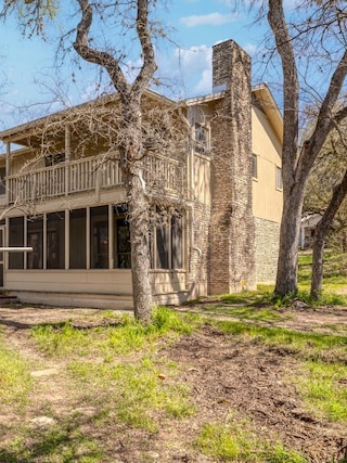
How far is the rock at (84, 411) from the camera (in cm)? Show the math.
Opposite edges: (72, 411), (96, 411)
Actual size ≈ 27.7 cm
Apparent size = 96 - 72 = 24 px
Focal length ≈ 450 px
Distance = focal length × actual size / apparent size = 450 × 27.7 / 24 = 519.4 cm
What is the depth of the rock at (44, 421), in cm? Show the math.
Opposite edges: (30, 423), (55, 420)
Actual size ≈ 27.1 cm
Apparent size = √((55 - 30)² + (423 - 420)²) = 25 px
Distance = focal length × actual size / apparent size = 450 × 27.1 / 25 = 487.8 cm
